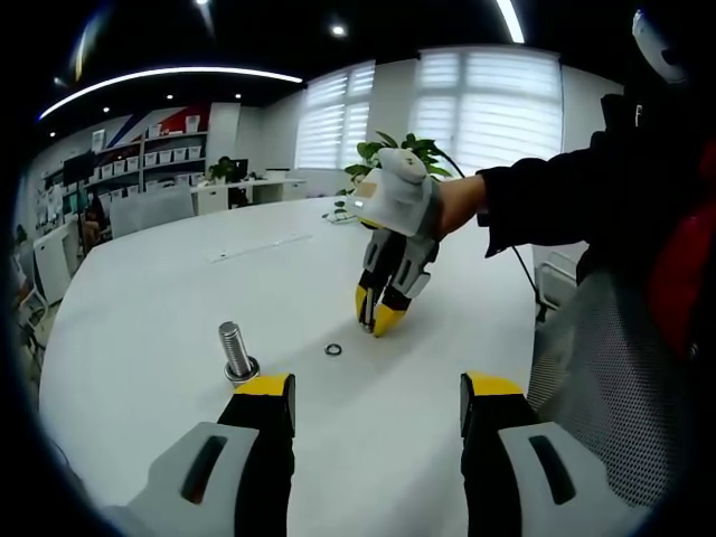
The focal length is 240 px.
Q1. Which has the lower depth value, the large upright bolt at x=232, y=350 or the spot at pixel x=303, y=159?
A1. The large upright bolt at x=232, y=350.

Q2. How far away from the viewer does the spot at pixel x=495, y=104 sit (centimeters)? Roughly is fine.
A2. 176 centimeters.

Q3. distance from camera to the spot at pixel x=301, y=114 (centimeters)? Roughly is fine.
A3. 365 centimeters.

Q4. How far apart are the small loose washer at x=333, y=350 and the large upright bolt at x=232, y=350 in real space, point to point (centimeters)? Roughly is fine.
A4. 12 centimeters.

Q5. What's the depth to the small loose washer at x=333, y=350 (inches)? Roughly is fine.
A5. 10 inches.

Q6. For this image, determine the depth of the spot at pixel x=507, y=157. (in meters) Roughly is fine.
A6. 1.90 meters.

